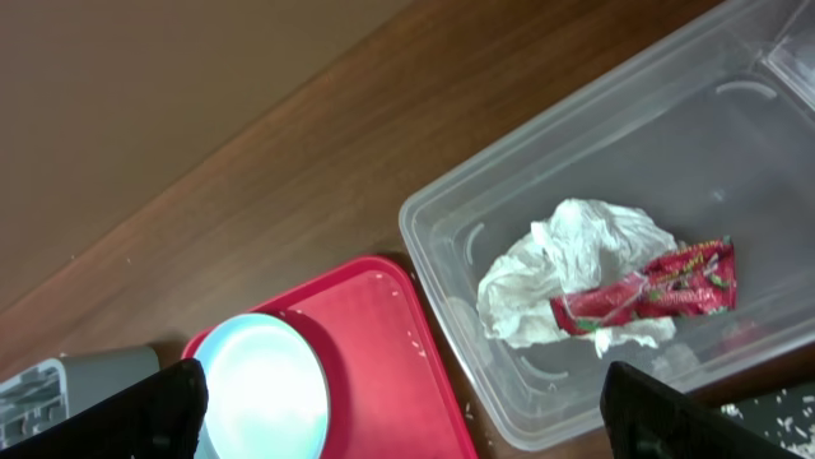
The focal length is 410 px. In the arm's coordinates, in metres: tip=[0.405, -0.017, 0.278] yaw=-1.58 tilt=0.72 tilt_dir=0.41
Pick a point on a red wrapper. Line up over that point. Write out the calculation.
Red wrapper: pixel (683, 286)
Where the gripper would land: (513, 336)
Gap right in the picture ≈ 0.122 m
Gap up in the picture ≈ 0.037 m
Picture right, in the arm's axes = (cos(yaw), sin(yaw)) = (cos(-1.58), sin(-1.58)) = (-0.009, -1.000)
Picture up, in the arm's axes = (-sin(yaw), cos(yaw)) = (1.000, -0.009)
Move = gap right × picture right + gap up × picture up = 0.122 × (-0.009, -1.000) + 0.037 × (1.000, -0.009) = (0.036, -0.122) m
New position = tip + move = (0.405, -0.017) + (0.036, -0.122) = (0.441, -0.139) m
Length of the move = √(0.036² + (-0.122)²) = 0.127 m
Already lined up (within 0.02 m)? 0.127 ≥ 0.02, so no
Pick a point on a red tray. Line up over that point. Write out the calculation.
Red tray: pixel (352, 310)
Where the gripper would land: (513, 336)
Gap right in the picture ≈ -0.158 m
Gap up in the picture ≈ 0.021 m
Picture right, in the arm's axes = (cos(yaw), sin(yaw)) = (cos(-1.58), sin(-1.58)) = (-0.009, -1.000)
Picture up, in the arm's axes = (-sin(yaw), cos(yaw)) = (1.000, -0.009)
Move = gap right × picture right + gap up × picture up = -0.158 × (-0.009, -1.000) + 0.021 × (1.000, -0.009) = (0.022, 0.158) m
New position = tip + move = (0.405, -0.017) + (0.022, 0.158) = (0.427, 0.141) m
Length of the move = √(0.022² + 0.158²) = 0.160 m
Already lined up (within 0.02 m)? 0.160 ≥ 0.02, so no
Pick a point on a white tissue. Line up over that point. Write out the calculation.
White tissue: pixel (599, 240)
Where the gripper would land: (513, 336)
Gap right in the picture ≈ 0.070 m
Gap up in the picture ≈ 0.074 m
Picture right, in the arm's axes = (cos(yaw), sin(yaw)) = (cos(-1.58), sin(-1.58)) = (-0.009, -1.000)
Picture up, in the arm's axes = (-sin(yaw), cos(yaw)) = (1.000, -0.009)
Move = gap right × picture right + gap up × picture up = 0.070 × (-0.009, -1.000) + 0.074 × (1.000, -0.009) = (0.073, -0.071) m
New position = tip + move = (0.405, -0.017) + (0.073, -0.071) = (0.478, -0.088) m
Length of the move = √(0.073² + (-0.071)²) = 0.102 m
Already lined up (within 0.02 m)? 0.102 ≥ 0.02, so no
